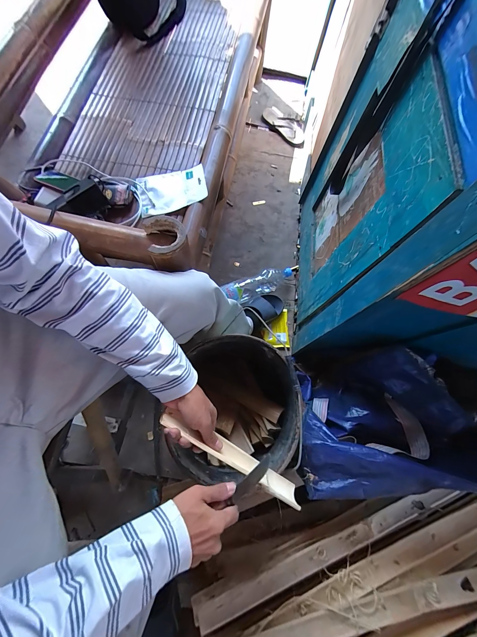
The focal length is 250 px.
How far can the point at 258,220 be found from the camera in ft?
3.55

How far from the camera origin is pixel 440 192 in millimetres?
334

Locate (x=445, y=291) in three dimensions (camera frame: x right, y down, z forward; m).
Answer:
(0.297, -0.038, 0.357)

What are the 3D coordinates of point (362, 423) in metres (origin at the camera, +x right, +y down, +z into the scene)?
(0.300, 0.254, 0.602)

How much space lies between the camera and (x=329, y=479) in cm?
51.6

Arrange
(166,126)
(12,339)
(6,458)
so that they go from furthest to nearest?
(166,126), (12,339), (6,458)

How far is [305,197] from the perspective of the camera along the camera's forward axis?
1.00 m

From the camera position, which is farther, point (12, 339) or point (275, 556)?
point (275, 556)

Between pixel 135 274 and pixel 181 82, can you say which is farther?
pixel 181 82

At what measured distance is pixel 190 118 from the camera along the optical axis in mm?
801

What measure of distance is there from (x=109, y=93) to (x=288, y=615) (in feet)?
4.79

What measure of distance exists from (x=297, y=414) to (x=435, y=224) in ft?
1.31

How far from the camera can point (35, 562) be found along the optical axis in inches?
11.14

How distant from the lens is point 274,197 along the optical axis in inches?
44.05

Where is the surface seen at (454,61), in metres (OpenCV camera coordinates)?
(0.305, -0.362, 0.351)

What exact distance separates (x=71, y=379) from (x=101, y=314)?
11.4 centimetres

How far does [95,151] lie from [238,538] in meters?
1.14

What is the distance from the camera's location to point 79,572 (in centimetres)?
27.6

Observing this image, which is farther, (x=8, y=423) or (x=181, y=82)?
(x=181, y=82)

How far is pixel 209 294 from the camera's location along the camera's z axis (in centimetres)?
46.2

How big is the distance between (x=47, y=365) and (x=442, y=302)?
59.2 centimetres

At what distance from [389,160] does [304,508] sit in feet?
2.74

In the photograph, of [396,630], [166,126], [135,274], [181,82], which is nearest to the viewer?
[135,274]
